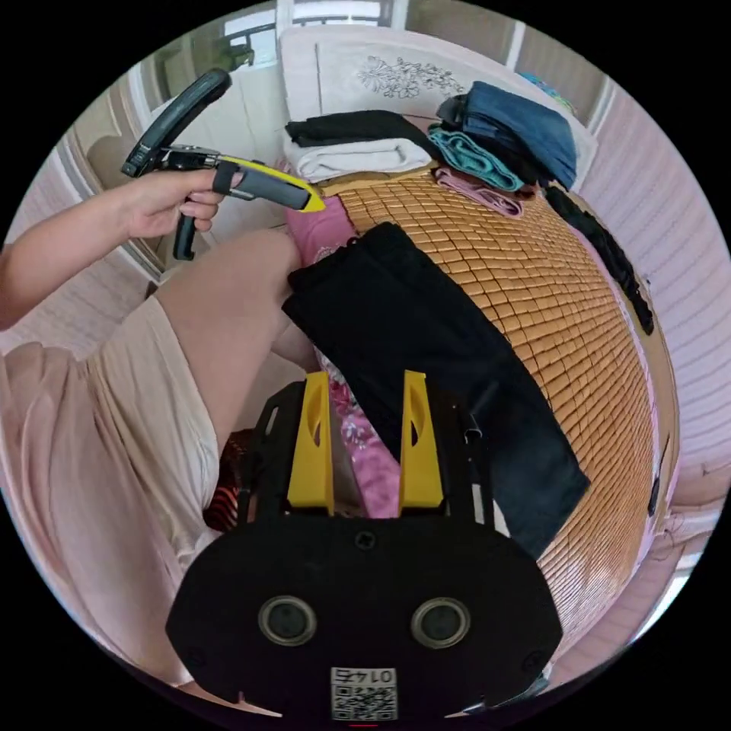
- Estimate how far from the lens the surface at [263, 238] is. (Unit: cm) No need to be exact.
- 29 cm
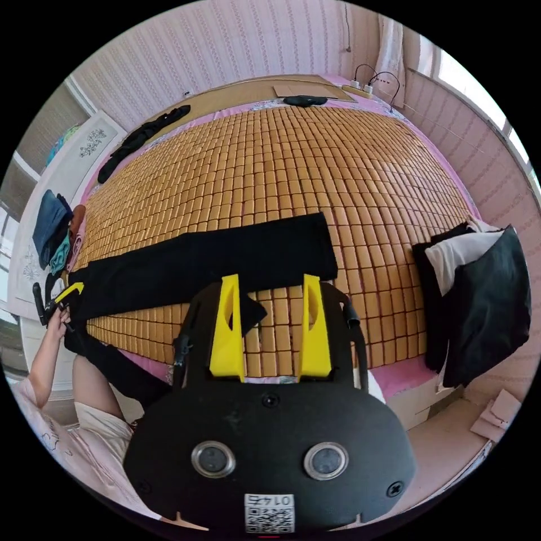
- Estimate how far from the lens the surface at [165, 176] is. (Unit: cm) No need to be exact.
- 41 cm
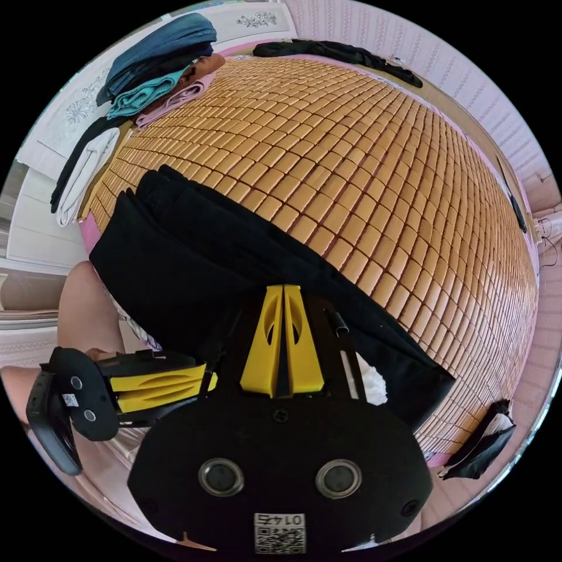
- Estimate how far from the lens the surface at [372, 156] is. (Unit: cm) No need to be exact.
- 20 cm
